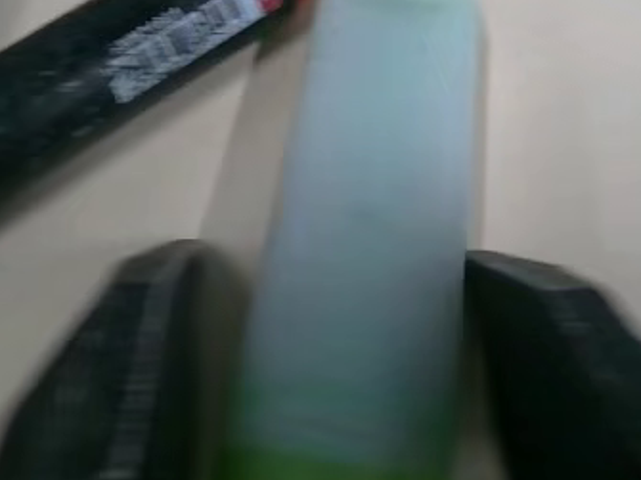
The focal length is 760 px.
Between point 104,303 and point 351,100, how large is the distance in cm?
4.3

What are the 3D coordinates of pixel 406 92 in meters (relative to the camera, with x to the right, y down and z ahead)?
(0.011, -0.020, 0.101)

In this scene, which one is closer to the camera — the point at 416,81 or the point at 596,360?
the point at 596,360

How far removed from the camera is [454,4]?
10.8cm

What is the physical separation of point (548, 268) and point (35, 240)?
70mm

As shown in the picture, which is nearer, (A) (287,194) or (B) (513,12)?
(A) (287,194)

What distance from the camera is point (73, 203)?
0.363ft

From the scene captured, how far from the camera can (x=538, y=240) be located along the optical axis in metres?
0.112

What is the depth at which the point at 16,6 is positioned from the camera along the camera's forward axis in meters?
0.124

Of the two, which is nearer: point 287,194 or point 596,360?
point 596,360

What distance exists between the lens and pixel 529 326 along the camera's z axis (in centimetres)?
7.9

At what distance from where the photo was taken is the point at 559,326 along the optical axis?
0.074 meters

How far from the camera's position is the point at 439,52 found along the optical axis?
104mm

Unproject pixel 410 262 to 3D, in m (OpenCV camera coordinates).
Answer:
(0.010, 0.003, 0.090)

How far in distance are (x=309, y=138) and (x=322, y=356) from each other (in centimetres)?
2.9

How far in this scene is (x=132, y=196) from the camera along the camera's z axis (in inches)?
4.40

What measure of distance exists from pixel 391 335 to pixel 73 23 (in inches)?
2.59

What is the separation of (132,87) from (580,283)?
0.069 m

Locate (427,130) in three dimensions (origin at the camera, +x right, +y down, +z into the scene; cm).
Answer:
(1.4, -1.4, 9.9)

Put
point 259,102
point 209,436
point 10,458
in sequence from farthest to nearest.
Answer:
point 259,102 > point 209,436 > point 10,458

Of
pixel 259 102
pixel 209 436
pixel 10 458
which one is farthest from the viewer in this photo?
pixel 259 102

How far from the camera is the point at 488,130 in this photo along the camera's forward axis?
11.9 centimetres

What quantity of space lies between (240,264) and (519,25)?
0.205 ft
